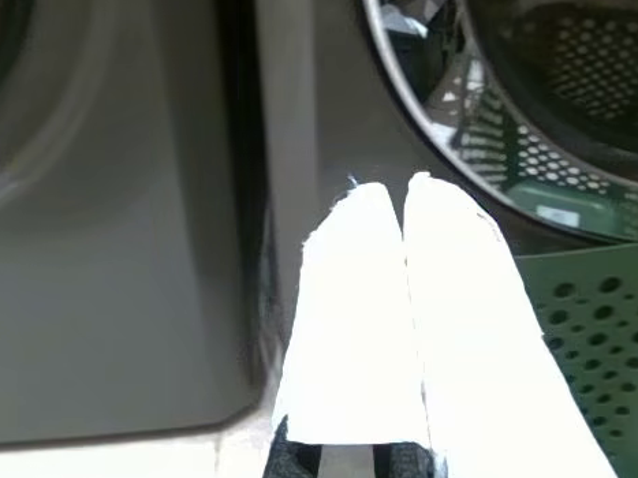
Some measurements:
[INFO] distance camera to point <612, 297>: 73 cm.
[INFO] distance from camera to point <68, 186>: 72 cm.
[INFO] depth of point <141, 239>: 77 cm.
